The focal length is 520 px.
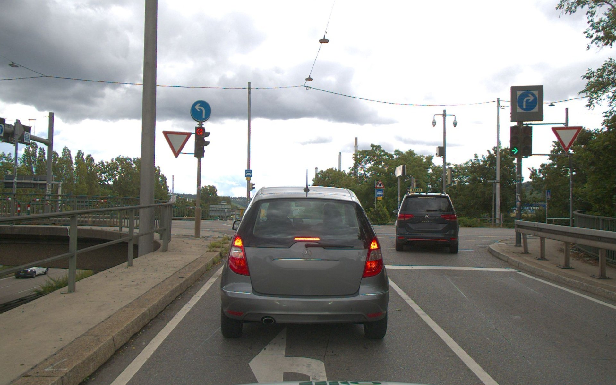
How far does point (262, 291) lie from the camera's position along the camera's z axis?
5.02 m

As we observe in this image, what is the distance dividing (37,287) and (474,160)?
4404 centimetres

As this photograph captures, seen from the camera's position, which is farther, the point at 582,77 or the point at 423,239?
the point at 582,77

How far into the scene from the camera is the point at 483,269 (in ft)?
36.4

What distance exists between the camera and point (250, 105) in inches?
1830

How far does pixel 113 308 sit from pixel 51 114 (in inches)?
1575

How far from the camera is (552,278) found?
10.0 metres

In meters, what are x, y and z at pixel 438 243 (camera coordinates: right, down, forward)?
(3.46, 1.44, 14.31)

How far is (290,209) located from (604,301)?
5122 mm

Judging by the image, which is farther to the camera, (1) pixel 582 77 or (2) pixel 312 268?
(1) pixel 582 77

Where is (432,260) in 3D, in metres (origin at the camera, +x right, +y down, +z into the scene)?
(2.83, 1.62, 12.32)

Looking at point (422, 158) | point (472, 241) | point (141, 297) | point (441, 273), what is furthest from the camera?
point (422, 158)

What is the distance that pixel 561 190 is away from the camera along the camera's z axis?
44.0 metres

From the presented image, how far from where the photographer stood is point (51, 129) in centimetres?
4073

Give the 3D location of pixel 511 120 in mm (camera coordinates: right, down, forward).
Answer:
(5911, -1944, 15423)

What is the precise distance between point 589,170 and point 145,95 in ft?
47.9

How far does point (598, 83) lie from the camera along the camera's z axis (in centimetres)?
1965

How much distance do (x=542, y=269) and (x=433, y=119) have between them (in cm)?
1991

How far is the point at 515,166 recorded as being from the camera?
163 feet

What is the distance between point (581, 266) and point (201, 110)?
34.8 ft

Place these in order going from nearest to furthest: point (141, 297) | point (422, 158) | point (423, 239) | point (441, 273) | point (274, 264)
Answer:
1. point (274, 264)
2. point (141, 297)
3. point (441, 273)
4. point (423, 239)
5. point (422, 158)

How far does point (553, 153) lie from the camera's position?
46758 millimetres
